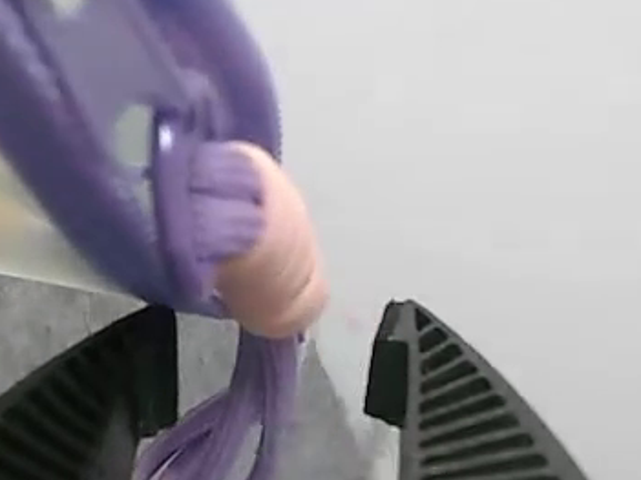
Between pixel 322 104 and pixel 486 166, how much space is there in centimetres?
10.0

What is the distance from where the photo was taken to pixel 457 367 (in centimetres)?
11.0

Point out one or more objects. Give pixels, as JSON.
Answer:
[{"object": "pink bead", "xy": [273, 261]}]

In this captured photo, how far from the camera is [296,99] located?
482 mm

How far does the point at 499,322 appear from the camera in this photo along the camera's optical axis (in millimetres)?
455

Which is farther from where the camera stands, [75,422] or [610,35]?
[610,35]

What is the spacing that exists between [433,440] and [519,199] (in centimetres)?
35.7

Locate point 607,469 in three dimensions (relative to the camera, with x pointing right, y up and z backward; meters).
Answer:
(0.144, -0.115, -0.445)

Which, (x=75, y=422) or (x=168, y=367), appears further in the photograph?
(x=168, y=367)

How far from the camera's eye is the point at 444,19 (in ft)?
1.444

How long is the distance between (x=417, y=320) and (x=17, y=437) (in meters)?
0.058

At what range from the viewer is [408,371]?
0.111 m

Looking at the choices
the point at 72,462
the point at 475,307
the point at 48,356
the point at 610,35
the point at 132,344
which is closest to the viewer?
the point at 72,462

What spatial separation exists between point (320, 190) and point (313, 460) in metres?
0.149

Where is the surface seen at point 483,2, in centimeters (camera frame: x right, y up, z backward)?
(8.5, 12.4, -43.1)

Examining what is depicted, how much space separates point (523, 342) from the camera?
451 mm

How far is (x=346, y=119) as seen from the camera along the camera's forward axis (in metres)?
0.472

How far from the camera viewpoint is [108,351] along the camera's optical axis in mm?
109
